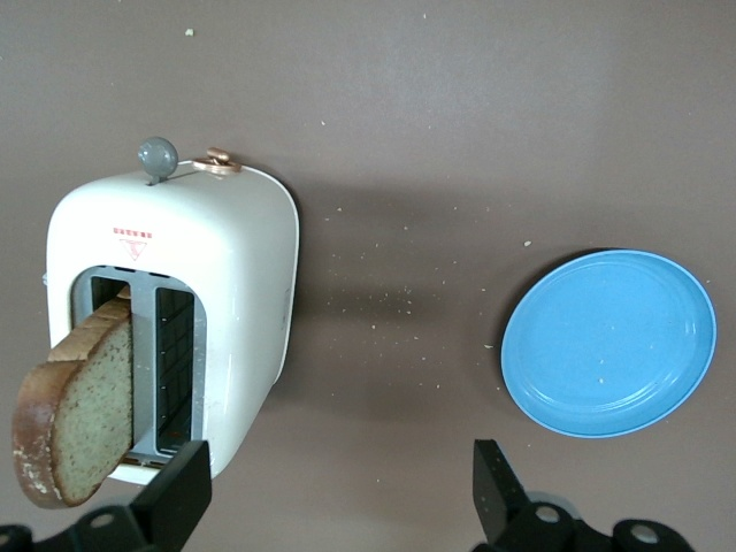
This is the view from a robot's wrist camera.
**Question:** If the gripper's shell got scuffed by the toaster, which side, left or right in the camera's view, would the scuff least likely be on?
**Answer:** Right

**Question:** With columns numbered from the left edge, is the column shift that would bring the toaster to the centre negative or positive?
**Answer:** Positive

